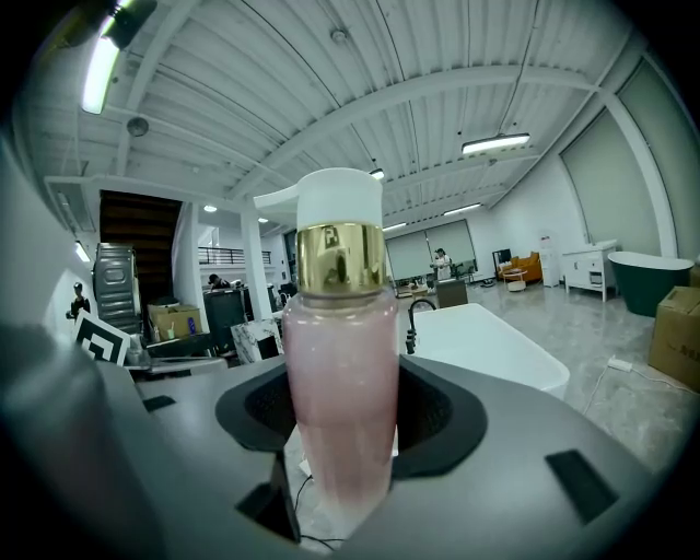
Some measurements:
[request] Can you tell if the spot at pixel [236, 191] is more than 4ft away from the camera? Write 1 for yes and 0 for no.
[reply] 1
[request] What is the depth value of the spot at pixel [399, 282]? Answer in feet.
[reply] 19.4
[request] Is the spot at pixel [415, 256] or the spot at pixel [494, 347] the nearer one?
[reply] spot at pixel [494, 347]
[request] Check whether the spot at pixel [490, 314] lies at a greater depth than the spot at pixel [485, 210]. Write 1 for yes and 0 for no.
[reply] 0
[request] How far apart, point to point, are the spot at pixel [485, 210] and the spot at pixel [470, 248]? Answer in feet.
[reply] 4.9
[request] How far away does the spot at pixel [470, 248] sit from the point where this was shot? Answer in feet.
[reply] 15.7
